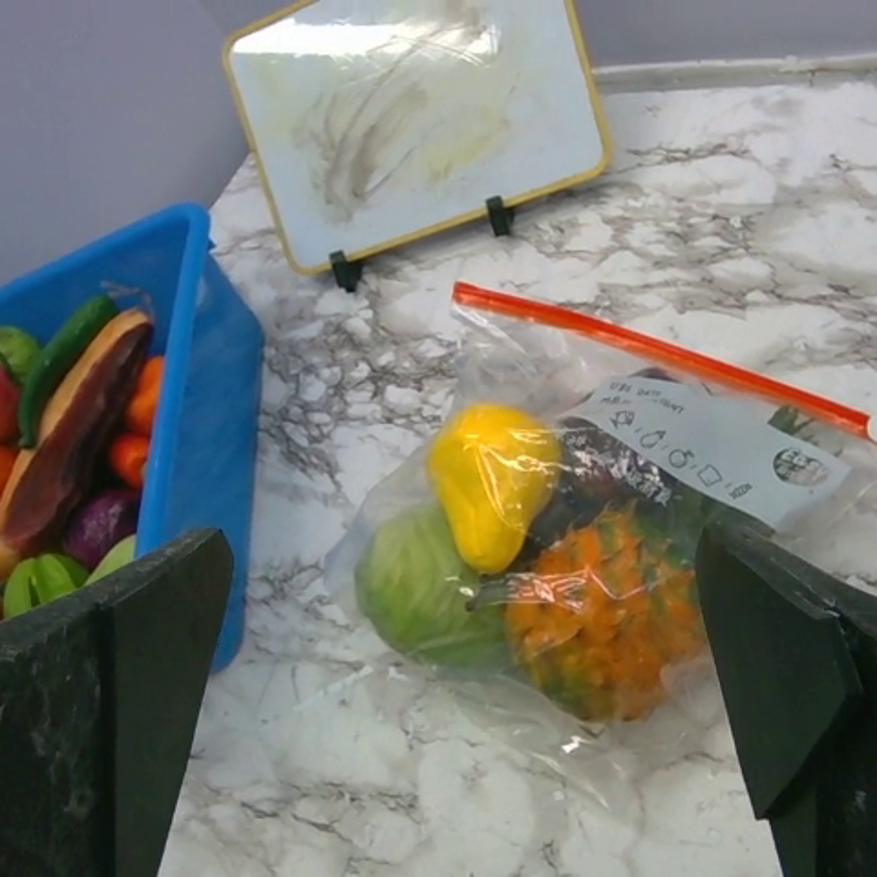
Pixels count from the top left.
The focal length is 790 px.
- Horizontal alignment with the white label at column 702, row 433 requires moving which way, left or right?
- right
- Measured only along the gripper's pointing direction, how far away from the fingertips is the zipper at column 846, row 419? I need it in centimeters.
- approximately 22.5 centimeters
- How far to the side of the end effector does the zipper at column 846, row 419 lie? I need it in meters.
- 0.213 meters to the right
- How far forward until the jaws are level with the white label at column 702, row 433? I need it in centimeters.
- approximately 17.4 centimeters
